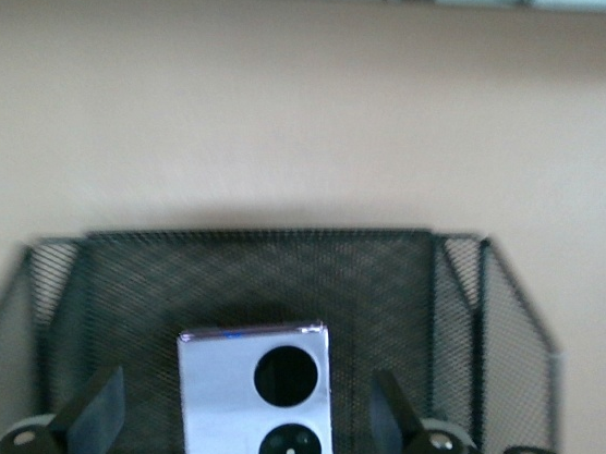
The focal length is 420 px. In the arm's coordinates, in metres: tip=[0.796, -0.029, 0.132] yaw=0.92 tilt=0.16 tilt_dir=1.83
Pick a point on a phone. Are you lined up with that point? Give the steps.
Phone: at (255, 381)
Where the gripper would land: (246, 345)
Offset right in the picture ≈ 0.004 m
Offset up in the picture ≈ -0.018 m
Picture right, in the arm's axes = (cos(yaw), sin(yaw)) = (cos(0.92), sin(0.92)) = (0.606, 0.796)
Picture up, in the arm's axes = (-sin(yaw), cos(yaw)) = (-0.796, 0.606)
Move = offset right · picture right + offset up · picture up = 0.004 · (0.606, 0.796) + (-0.018) · (-0.796, 0.606) = (0.017, -0.008) m
New position = tip + move = (0.796, -0.029) + (0.017, -0.008) = (0.813, -0.037) m
Length of the move = √(0.017² + (-0.008)²) = 0.019 m
Lined up (within 0.02 m)? 0.019 < 0.02, so yes
